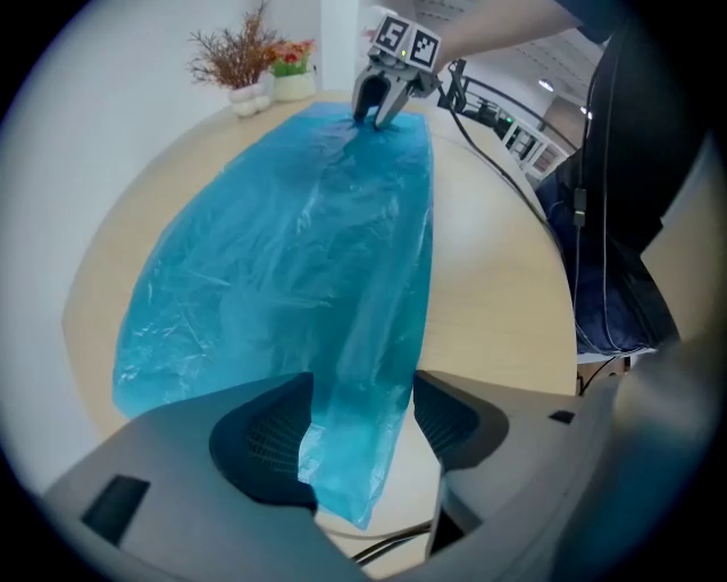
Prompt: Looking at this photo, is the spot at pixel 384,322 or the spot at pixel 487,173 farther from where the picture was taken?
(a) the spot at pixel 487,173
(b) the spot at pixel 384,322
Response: a

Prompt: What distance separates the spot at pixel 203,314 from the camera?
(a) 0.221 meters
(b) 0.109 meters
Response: b

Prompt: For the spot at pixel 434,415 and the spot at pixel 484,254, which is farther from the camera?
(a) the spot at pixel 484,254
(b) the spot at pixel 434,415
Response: a

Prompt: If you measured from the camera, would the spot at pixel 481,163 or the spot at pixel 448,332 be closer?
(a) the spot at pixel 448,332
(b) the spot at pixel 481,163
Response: a

